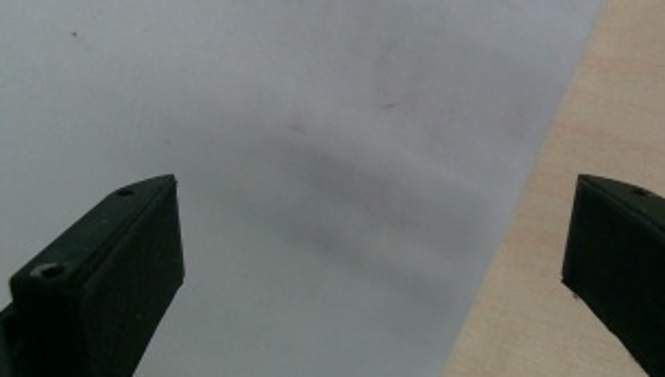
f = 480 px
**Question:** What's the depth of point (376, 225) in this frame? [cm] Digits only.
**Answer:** 14.0

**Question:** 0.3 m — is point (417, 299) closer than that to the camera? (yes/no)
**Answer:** Yes.

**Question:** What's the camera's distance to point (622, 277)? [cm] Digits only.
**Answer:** 8.1

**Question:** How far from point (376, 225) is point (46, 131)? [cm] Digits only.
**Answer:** 10.3

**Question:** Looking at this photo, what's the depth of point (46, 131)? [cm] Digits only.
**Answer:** 14.1

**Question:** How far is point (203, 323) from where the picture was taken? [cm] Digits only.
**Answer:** 14.6

